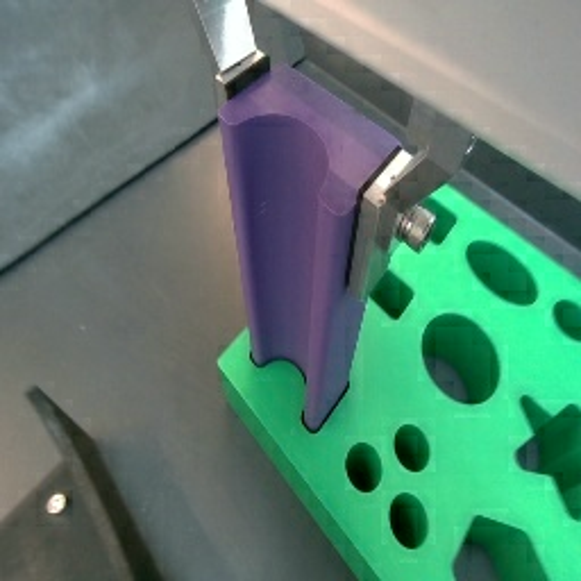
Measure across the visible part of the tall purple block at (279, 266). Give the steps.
True size ≈ 13.9 cm
Opposite edges: (260, 363), (317, 87)
Size in the image = √((317 - 260)² + (363 - 87)²) = 282 px
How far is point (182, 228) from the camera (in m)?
0.356
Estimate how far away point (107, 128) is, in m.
0.373
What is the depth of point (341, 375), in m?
0.185
